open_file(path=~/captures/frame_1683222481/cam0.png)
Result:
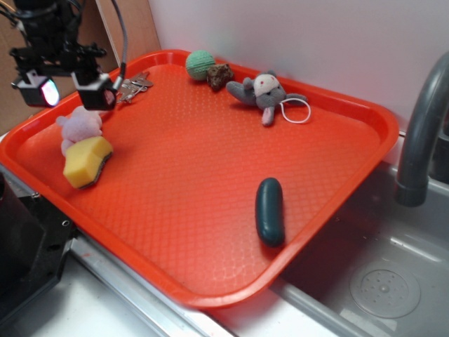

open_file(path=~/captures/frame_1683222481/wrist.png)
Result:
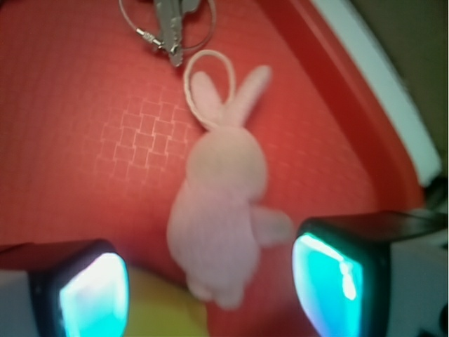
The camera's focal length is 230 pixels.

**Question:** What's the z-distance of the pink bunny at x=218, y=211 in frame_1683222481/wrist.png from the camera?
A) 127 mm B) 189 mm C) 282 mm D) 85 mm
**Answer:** D

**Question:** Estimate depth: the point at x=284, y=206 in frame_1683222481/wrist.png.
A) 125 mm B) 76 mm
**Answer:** A

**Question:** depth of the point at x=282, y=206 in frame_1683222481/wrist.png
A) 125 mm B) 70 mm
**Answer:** A

